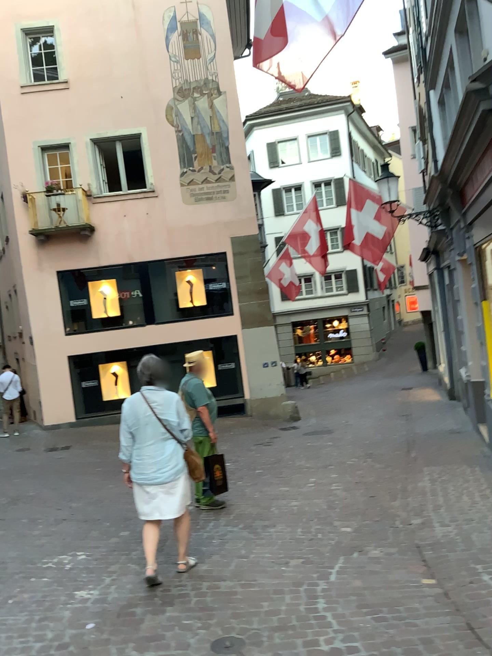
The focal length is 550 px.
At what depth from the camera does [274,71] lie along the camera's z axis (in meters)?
4.45

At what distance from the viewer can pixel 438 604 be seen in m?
3.20

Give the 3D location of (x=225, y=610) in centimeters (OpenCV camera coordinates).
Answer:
(-12, 177, 335)

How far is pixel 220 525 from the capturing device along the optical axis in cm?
488

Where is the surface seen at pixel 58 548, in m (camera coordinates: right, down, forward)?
(-1.60, 1.96, 4.71)

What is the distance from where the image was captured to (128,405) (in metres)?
3.97

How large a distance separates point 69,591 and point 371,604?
2056 millimetres

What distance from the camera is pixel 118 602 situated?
11.7ft

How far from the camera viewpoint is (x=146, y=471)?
3.93 meters

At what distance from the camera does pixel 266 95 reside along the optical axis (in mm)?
4746

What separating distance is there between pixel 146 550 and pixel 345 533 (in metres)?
1.72

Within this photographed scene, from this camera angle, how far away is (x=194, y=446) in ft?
13.8

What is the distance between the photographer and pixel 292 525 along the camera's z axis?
4.84 metres

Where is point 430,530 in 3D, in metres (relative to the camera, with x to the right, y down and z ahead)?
(1.52, 1.72, 4.49)
